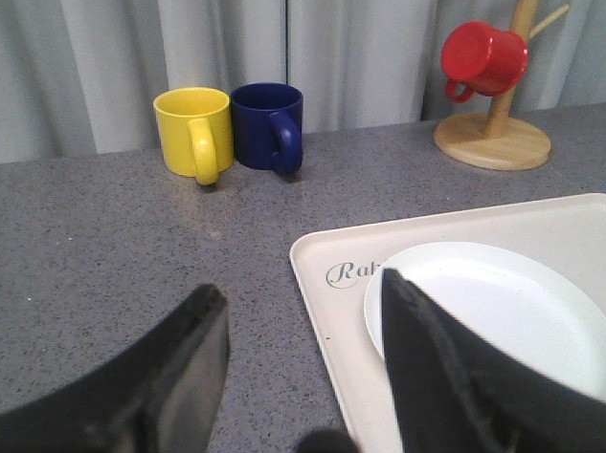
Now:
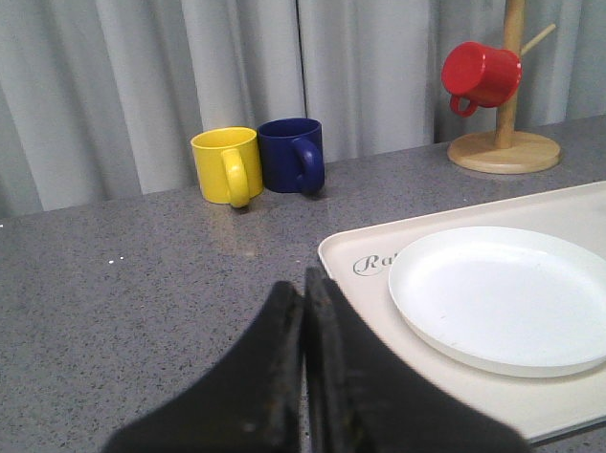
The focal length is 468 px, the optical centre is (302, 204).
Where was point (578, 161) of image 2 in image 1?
[568, 160]
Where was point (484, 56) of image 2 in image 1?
[491, 40]
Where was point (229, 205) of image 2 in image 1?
[194, 180]
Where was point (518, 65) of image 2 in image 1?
[524, 51]
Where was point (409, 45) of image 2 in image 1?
[408, 11]
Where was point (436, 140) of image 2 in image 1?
[422, 117]
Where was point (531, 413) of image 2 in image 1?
out of view
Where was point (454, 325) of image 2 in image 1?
hidden
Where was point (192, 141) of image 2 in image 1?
[156, 103]
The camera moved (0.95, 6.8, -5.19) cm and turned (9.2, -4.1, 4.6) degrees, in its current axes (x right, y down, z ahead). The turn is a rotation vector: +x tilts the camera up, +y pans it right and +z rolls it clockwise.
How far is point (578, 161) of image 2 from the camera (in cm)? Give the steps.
Match in image 1: (568, 160)
Lens distortion: small
With the camera's turn undone = (568, 160) rotated by (-9.2, 4.1, -4.6) degrees = (611, 212)
Shift in y = 212 - 161 = 51 px
Pixels from centre = 212 - 204 = 8 px
Depth = (focal length * move down - pixels from centre * move ahead) / shift = (468 * 6.8 - 8 * (-5.19)) / 51 = (3182.4 - (-41.52)) / 51 = 3223.92 / 51 = 63.2 cm
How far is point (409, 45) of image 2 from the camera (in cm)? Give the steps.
Match in image 1: (408, 11)
Lens distortion: small
With the camera's turn undone = (408, 11) rotated by (-9.2, 4.1, -4.6) degrees = (425, 83)
Shift in y = 83 - 45 = 38 px
Pixels from centre = 83 - 204 = -121 px
Depth = (focal length * move down - pixels from centre * move ahead) / shift = (468 * 6.8 - (-121) * (-5.19)) / 38 = (3182.4 - 627.99) / 38 = 2554.41 / 38 = 67.2 cm
